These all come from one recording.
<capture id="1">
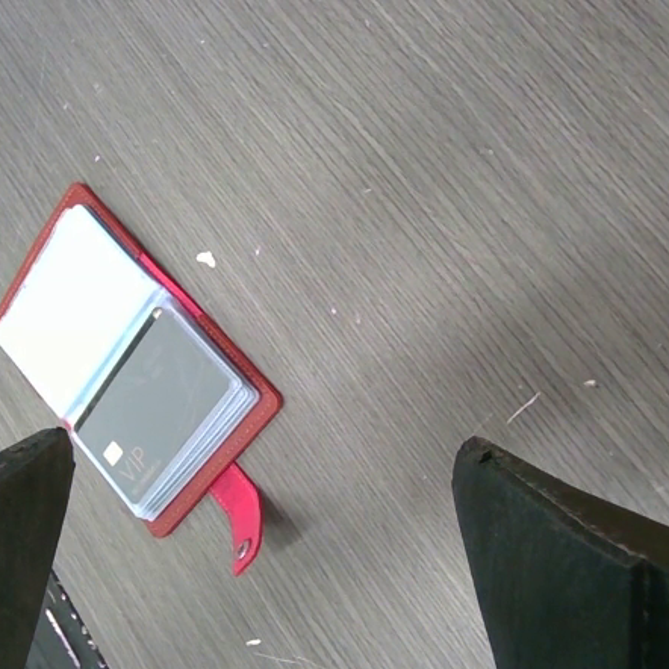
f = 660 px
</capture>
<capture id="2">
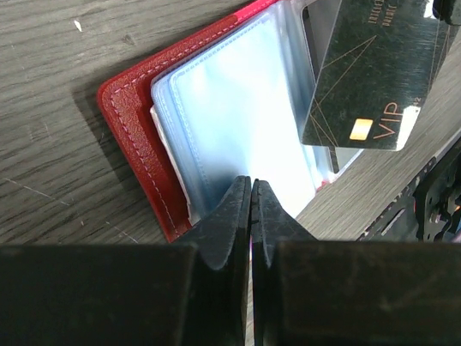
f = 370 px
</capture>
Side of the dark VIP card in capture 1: left.
